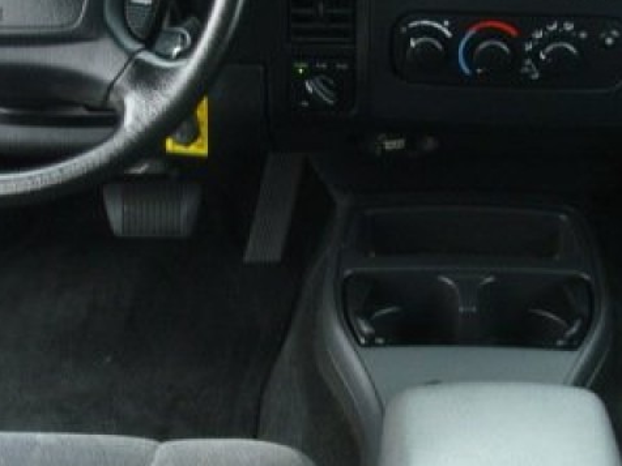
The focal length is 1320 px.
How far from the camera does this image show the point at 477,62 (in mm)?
1631

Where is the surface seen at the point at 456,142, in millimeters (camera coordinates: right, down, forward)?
(201, -125, 1822)

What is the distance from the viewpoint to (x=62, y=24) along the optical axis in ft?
4.51

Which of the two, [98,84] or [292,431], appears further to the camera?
[292,431]

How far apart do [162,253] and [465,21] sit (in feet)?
2.89

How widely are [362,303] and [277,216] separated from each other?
352 millimetres

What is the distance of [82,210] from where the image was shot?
7.63 ft

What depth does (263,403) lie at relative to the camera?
2.19 meters

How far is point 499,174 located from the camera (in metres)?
2.08

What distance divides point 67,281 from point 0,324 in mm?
137

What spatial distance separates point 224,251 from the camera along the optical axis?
2.30m

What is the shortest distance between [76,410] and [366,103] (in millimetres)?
817

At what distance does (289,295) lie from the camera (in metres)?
2.27

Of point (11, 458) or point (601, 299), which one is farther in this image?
point (601, 299)

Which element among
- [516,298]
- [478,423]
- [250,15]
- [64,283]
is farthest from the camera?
[64,283]

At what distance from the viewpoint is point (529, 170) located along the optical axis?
2.08 meters

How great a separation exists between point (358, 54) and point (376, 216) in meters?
0.44

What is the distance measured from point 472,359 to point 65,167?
2.40 feet

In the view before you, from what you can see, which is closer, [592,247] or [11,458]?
[11,458]

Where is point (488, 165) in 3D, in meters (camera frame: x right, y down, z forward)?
(0.28, -0.11, 2.06)

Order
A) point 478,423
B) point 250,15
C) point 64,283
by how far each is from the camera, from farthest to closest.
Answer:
point 64,283 > point 250,15 > point 478,423

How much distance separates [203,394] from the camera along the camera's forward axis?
7.26 feet

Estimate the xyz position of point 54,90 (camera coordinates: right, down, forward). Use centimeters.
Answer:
(-28, -16, 143)
